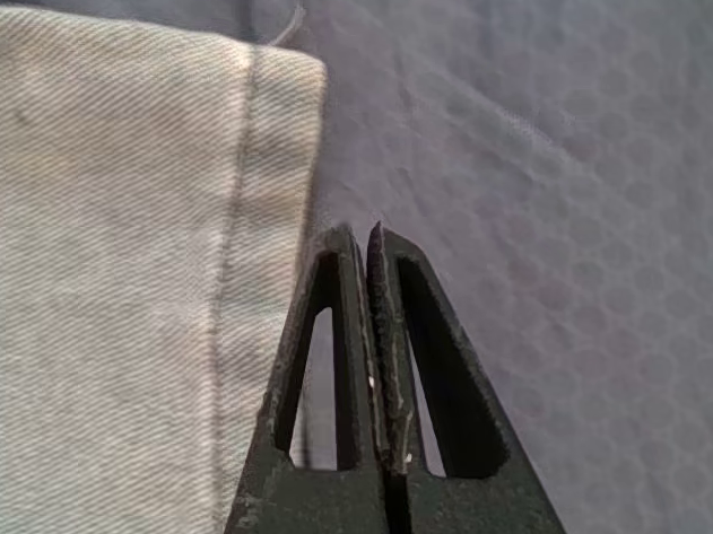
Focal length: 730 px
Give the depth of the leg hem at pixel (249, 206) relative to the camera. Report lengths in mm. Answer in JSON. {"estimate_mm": 161}
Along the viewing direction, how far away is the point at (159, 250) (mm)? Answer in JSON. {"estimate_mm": 161}
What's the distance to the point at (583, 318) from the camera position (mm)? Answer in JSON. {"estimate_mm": 161}
